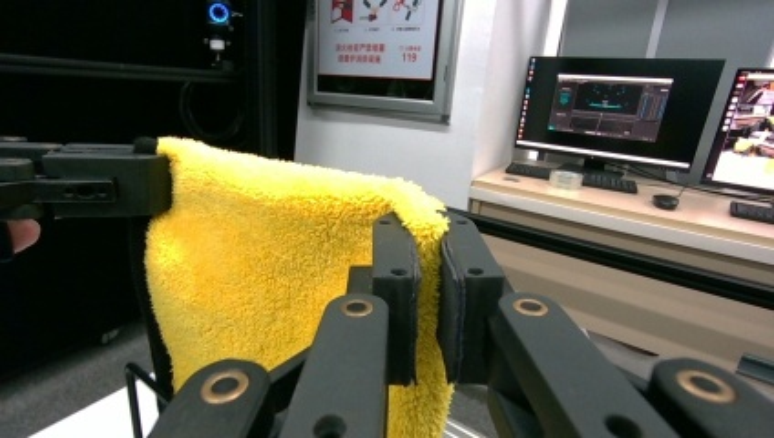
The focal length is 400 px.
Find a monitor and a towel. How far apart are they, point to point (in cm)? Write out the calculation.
Monitor: pixel (616, 110), depth: about 139.8 cm
Towel: pixel (260, 239), depth: about 14.6 cm
Gap in the image plane: about 95.3 cm
Depth gap = 139.8 - 14.6 = 125.2 cm
Total distance = sqrt(gap in the image plane^2 + depth gap^2) = sqrt(95.3^2 + 125.2^2) = 157.3 cm
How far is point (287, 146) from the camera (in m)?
1.471
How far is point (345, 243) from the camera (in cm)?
12.5
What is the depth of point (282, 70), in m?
1.374
